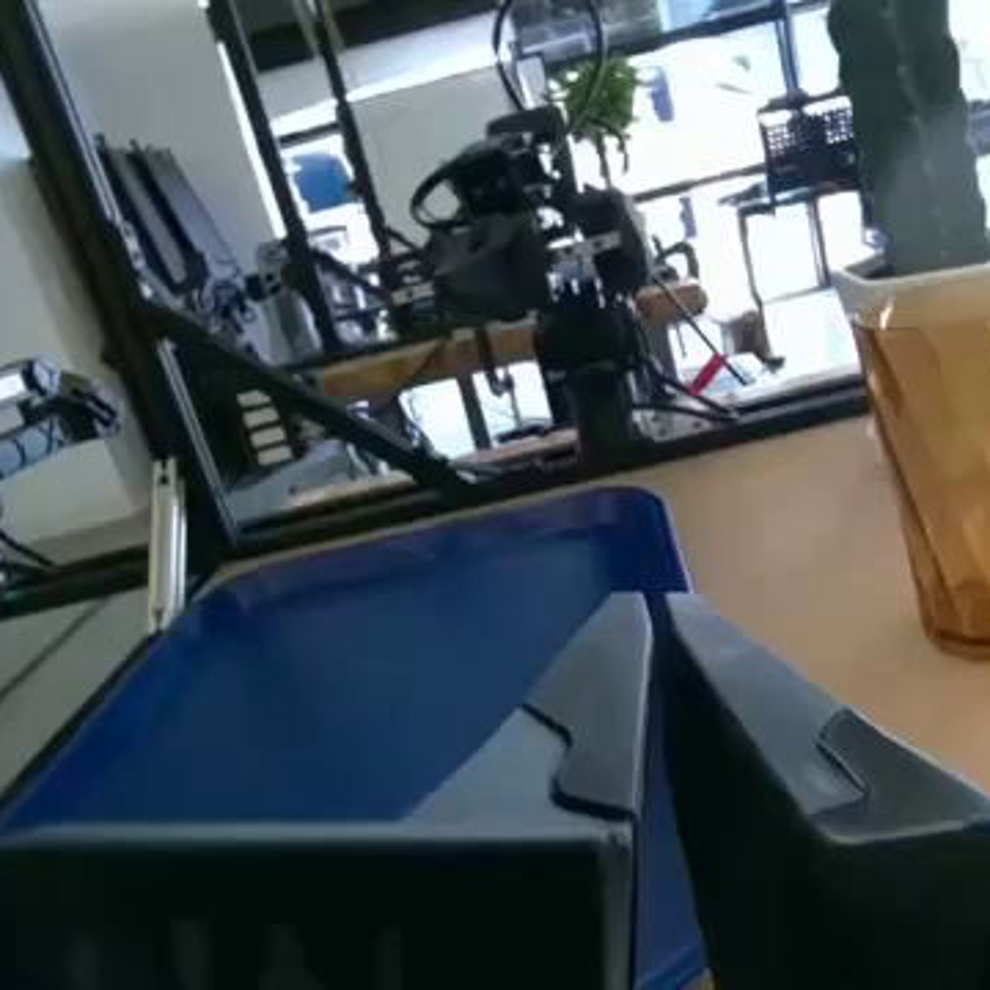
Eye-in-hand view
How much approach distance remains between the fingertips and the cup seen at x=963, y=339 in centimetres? Approximately 27.5 cm.
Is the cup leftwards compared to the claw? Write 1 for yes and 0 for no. 0
